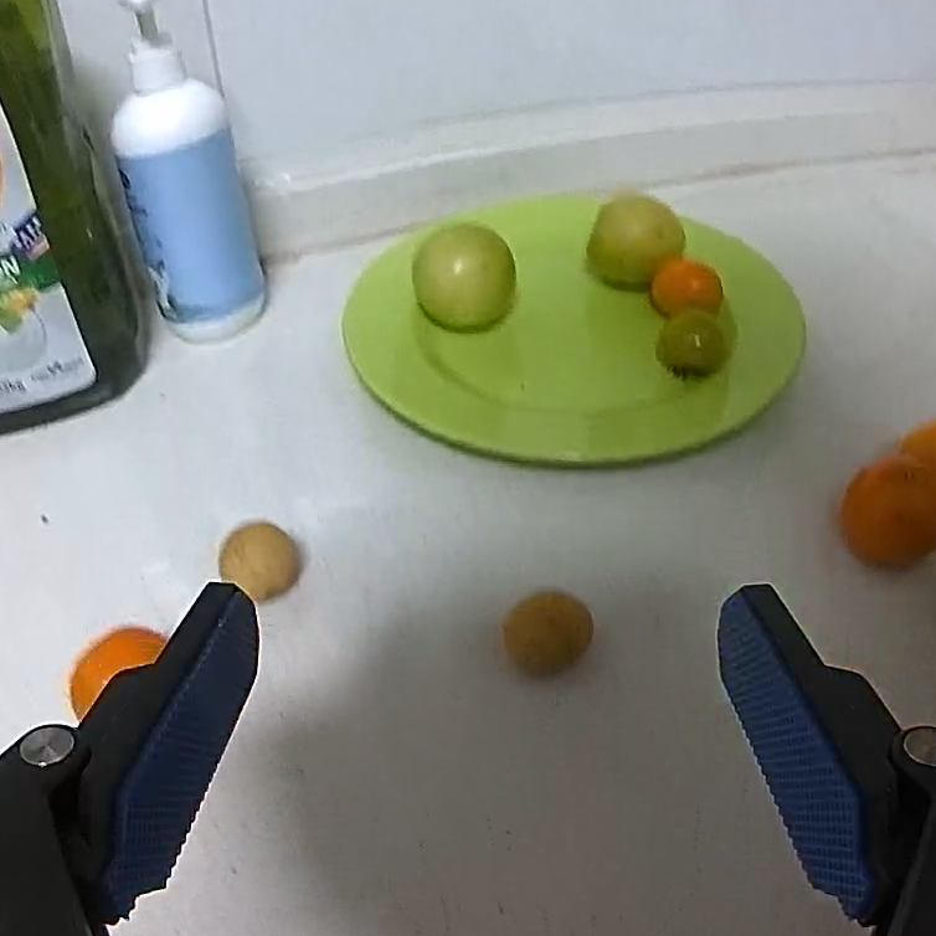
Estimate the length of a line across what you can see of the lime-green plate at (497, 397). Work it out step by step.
Real span ~ 22.0 cm
Opposite edges: (340, 330), (806, 330)
Span in pixels = 806 - 340 = 466 px
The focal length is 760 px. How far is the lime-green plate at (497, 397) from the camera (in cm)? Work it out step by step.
Depth = focal length * real span / span in pixels = 760 * 22.0 / 466 = 35.9 cm
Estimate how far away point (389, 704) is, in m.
0.225
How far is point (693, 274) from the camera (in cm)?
35.7
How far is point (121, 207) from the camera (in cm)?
36.3
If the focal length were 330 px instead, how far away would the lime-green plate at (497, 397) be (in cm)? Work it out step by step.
Depth = focal length * real span / span in pixels = 330 * 22.0 / 466 = 15.6 cm
